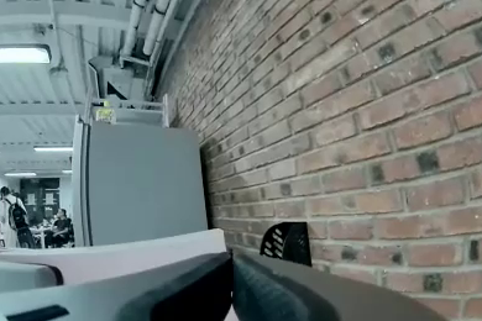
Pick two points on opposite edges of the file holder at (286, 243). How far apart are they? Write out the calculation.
True size ~ 12.5 cm
Edges: (265, 234), (310, 245)
Size in the image = sqrt((310 - 265)**2 + (245 - 234)**2) = 46 px
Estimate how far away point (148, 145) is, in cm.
75.9
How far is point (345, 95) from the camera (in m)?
0.380
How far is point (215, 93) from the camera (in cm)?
88.8
